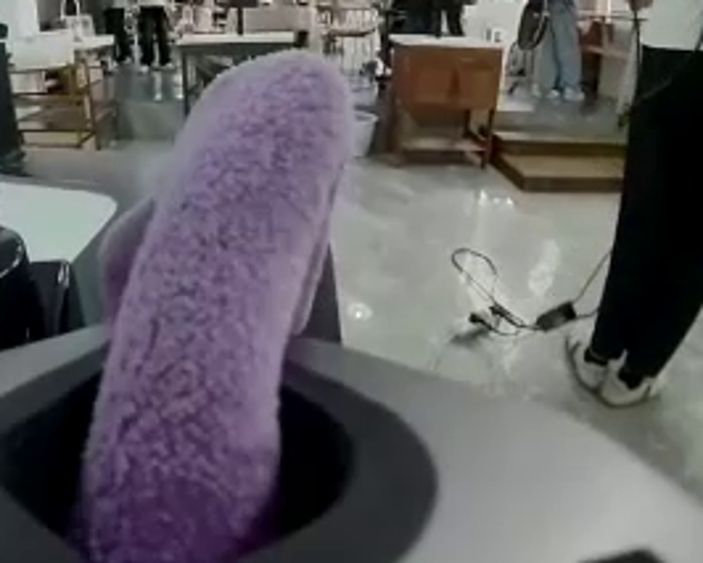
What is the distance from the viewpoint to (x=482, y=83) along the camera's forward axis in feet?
7.542

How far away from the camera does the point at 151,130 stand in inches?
101.30

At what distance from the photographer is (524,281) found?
5.702 ft

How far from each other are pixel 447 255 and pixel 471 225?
1.013ft

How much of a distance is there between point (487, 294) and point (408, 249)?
0.393 meters

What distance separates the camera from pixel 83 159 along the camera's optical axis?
406 mm

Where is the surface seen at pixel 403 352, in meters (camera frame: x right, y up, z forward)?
(0.163, -0.224, 1.387)

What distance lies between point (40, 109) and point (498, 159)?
11.073ft

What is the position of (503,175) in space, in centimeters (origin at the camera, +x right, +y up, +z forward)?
(97.3, 59.8, 258.6)

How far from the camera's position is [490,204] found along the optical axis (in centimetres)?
226.2

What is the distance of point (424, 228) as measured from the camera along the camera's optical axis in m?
2.015

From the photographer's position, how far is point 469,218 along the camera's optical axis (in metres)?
2.133

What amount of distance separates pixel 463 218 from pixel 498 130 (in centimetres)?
95.0

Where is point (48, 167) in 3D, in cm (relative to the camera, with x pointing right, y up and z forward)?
(-36.1, 11.7, 37.9)

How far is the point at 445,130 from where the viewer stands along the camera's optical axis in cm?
273.9

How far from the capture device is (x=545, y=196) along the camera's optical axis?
237.8 cm

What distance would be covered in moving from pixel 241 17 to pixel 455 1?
152.4cm
